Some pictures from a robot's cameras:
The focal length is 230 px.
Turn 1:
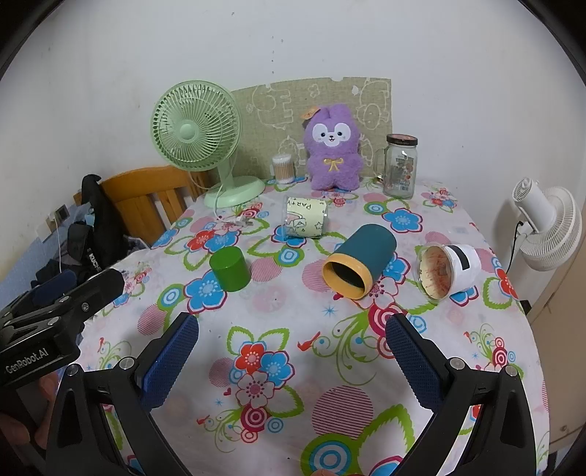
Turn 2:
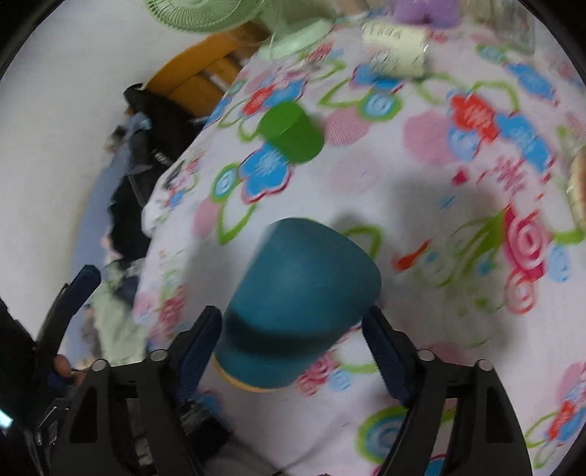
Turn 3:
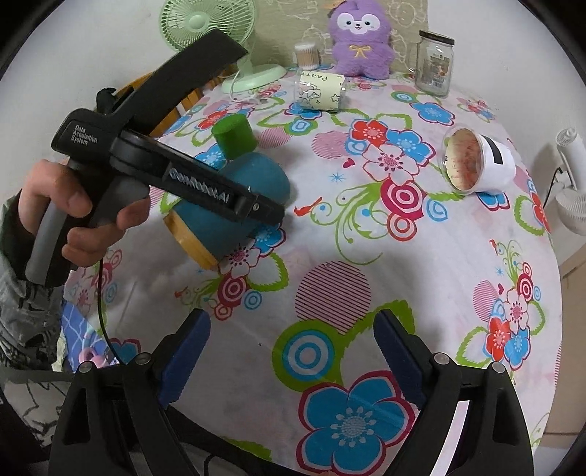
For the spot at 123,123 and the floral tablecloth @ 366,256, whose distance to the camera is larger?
The floral tablecloth @ 366,256.
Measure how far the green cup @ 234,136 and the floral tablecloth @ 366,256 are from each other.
Roughly 210 millimeters.
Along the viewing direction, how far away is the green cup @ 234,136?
Roughly 248 millimeters.
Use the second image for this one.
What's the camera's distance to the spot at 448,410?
Roughly 95 millimeters.
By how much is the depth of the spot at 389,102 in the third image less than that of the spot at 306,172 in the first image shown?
326 millimeters.
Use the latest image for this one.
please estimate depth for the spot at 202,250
Roughly 167 millimeters.
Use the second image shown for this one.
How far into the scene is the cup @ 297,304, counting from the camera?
Roughly 90 millimeters.
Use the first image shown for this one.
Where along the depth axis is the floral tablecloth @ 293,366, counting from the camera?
Roughly 217 millimeters.
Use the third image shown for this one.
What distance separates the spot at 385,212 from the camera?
Roughly 196 millimeters.
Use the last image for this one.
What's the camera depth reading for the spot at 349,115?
Roughly 288 millimeters.
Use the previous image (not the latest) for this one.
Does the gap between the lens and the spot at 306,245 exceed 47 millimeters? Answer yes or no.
Yes.
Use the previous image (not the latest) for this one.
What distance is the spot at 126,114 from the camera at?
Roughly 825 millimeters.
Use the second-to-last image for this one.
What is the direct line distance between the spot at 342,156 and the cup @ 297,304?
Roughly 152 millimeters.
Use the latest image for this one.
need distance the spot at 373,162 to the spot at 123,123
Roughly 237 millimeters.
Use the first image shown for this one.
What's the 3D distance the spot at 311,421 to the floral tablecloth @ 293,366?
Roughly 66 millimeters.
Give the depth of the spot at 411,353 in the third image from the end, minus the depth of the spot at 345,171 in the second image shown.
-104 millimeters.
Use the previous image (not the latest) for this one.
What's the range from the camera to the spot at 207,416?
Roughly 186 millimeters.
